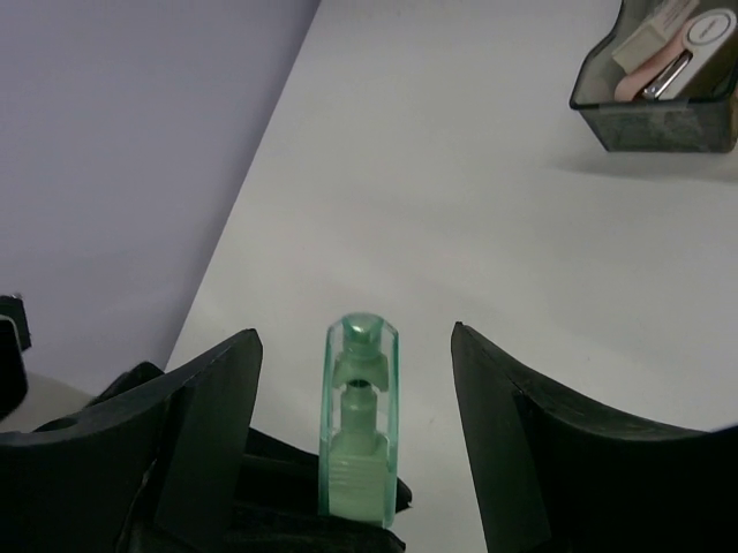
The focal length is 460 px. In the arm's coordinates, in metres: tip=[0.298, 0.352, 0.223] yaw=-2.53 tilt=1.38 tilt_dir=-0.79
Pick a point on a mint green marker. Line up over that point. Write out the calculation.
Mint green marker: pixel (360, 373)
Where the gripper would land: (355, 338)
Gap right in the image ≈ -0.002 m
Gap up in the image ≈ -0.010 m
Image right, in the arm's axes = (cos(yaw), sin(yaw)) = (cos(-2.53), sin(-2.53)) = (-0.819, -0.574)
Image up, in the arm's axes = (-sin(yaw), cos(yaw)) = (0.574, -0.819)
Move = gap right · image right + gap up · image up = -0.002 · (-0.819, -0.574) + (-0.010) · (0.574, -0.819) = (-0.004, 0.009) m
Goal = tip + move = (0.298, 0.352) + (-0.004, 0.009) = (0.294, 0.361) m
Distance to move = √((-0.004)² + 0.009²) = 0.010 m
Already lined up (within 0.02 m)? 0.010 < 0.02, so yes
